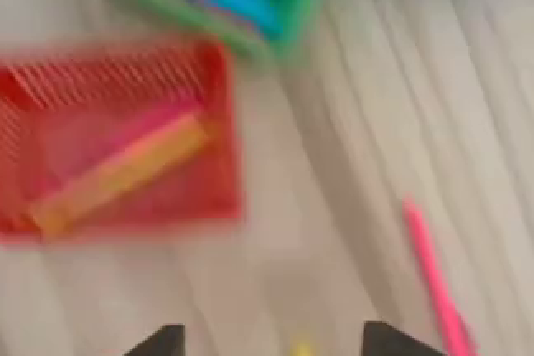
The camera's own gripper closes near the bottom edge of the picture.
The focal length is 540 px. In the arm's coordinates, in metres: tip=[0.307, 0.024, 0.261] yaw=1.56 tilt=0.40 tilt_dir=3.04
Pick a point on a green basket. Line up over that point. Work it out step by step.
Green basket: pixel (302, 4)
Spot straight below the gripper: (226, 296)
Gap right in the image ≈ 0.047 m
Gap up in the image ≈ 0.192 m
Image right, in the arm's axes = (cos(yaw), sin(yaw)) = (cos(1.56), sin(1.56)) = (0.011, 1.000)
Image up, in the arm's axes = (-sin(yaw), cos(yaw)) = (-1.000, 0.011)
Move = gap right × image right + gap up × image up = 0.047 × (0.011, 1.000) + 0.192 × (-1.000, 0.011) = (-0.191, 0.049) m
New position = tip + move = (0.307, 0.024) + (-0.191, 0.049) = (0.116, 0.073) m
Distance to move = √((-0.191)² + 0.049²) = 0.197 m
Lined up before the move (within 0.02 m)? 0.197 ≥ 0.02, so no
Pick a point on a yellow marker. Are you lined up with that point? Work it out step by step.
Yellow marker: pixel (302, 351)
Spot straight below the gripper: (226, 296)
Gap right in the image ≈ 0.054 m
Gap up in the image ≈ -0.040 m
Image right, in the arm's axes = (cos(yaw), sin(yaw)) = (cos(1.56), sin(1.56)) = (0.011, 1.000)
Image up, in the arm's axes = (-sin(yaw), cos(yaw)) = (-1.000, 0.011)
Move = gap right × image right + gap up × image up = 0.054 × (0.011, 1.000) + (-0.040) × (-1.000, 0.011) = (0.041, 0.054) m
New position = tip + move = (0.307, 0.024) + (0.041, 0.054) = (0.348, 0.078) m
Distance to move = √(0.041² + 0.054²) = 0.068 m
Lined up (within 0.02 m)? 0.068 ≥ 0.02, so no
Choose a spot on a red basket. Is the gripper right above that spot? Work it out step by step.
Red basket: pixel (60, 99)
Spot straight below the gripper: (226, 296)
Gap right in the image ≈ -0.113 m
Gap up in the image ≈ 0.133 m
Image right, in the arm's axes = (cos(yaw), sin(yaw)) = (cos(1.56), sin(1.56)) = (0.011, 1.000)
Image up, in the arm's axes = (-sin(yaw), cos(yaw)) = (-1.000, 0.011)
Move = gap right × image right + gap up × image up = -0.113 × (0.011, 1.000) + 0.133 × (-1.000, 0.011) = (-0.134, -0.112) m
New position = tip + move = (0.307, 0.024) + (-0.134, -0.112) = (0.173, -0.088) m
Distance to move = √((-0.134)² + (-0.112)²) = 0.175 m
Lined up (within 0.02 m)? 0.175 ≥ 0.02, so no
